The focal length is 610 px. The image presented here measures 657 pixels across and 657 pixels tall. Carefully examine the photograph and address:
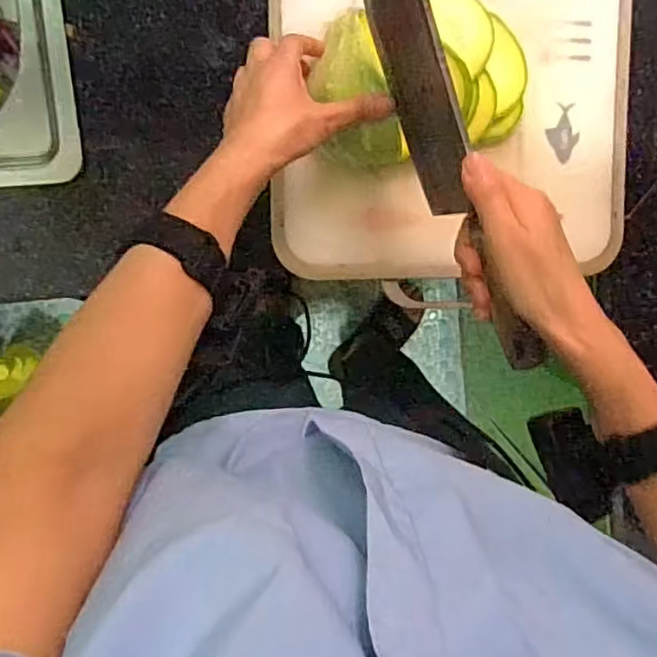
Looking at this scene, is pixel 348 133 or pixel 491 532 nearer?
pixel 491 532

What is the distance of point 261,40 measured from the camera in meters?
0.454

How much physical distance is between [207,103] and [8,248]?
207 mm

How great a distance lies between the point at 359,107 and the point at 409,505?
0.970ft

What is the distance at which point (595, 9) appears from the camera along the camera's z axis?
492 mm

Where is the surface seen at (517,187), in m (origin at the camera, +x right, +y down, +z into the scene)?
(0.117, -0.088, 0.360)

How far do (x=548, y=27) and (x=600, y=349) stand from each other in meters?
0.314

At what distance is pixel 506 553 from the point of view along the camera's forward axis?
0.750 feet

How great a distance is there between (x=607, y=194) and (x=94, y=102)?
454mm

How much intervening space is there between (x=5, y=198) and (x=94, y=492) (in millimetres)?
345

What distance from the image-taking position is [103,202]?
52.8 cm

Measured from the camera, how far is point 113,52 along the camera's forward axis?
0.502 meters

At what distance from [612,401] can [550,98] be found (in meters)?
0.296

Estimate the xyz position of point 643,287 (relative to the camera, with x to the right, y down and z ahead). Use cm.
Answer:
(30.4, -4.1, 56.0)

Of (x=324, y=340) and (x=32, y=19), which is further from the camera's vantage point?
(x=324, y=340)

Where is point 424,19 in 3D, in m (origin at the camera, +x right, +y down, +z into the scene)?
(0.058, -0.188, 0.347)

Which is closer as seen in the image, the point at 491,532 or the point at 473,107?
the point at 491,532

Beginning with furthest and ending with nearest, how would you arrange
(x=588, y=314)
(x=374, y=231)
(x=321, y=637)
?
1. (x=374, y=231)
2. (x=588, y=314)
3. (x=321, y=637)

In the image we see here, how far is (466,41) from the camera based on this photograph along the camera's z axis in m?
0.462

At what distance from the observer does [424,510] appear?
24.4 cm

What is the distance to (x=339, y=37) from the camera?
0.466 meters

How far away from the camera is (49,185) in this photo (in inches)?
20.49

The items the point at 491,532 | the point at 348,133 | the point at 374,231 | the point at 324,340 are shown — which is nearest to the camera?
the point at 491,532
